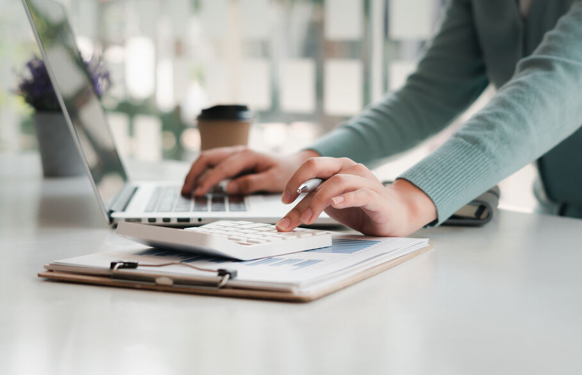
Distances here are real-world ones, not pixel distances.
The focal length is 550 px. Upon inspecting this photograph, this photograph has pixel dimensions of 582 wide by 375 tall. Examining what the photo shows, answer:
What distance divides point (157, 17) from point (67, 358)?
18.4ft

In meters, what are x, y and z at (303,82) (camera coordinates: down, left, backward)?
(-0.78, -0.09, -4.11)

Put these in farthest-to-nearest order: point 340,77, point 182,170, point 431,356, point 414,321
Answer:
1. point 340,77
2. point 182,170
3. point 414,321
4. point 431,356

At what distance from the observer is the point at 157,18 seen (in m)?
5.50

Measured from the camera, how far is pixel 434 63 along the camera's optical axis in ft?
4.00

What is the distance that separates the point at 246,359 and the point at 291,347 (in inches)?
1.4

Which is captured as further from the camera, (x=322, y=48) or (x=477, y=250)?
(x=322, y=48)

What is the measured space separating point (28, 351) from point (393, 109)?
37.5 inches

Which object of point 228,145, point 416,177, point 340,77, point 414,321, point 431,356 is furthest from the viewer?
point 340,77

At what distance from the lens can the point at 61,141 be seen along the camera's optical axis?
4.31 feet

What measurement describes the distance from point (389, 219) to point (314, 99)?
11.1ft

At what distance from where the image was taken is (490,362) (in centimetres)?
34

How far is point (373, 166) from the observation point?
1140 mm

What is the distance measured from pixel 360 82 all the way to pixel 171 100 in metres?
2.36

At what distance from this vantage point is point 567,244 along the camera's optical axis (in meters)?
0.70

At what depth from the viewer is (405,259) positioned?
1.92 ft

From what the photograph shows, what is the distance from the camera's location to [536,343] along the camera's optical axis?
0.37m

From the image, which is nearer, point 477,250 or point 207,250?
point 207,250

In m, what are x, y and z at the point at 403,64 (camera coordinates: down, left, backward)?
(-0.76, -0.69, -3.42)

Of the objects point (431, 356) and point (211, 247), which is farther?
point (211, 247)

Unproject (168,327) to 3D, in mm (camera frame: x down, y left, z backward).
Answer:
(97, 84, -381)

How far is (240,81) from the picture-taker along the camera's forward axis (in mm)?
4785

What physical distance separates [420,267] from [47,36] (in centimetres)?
66
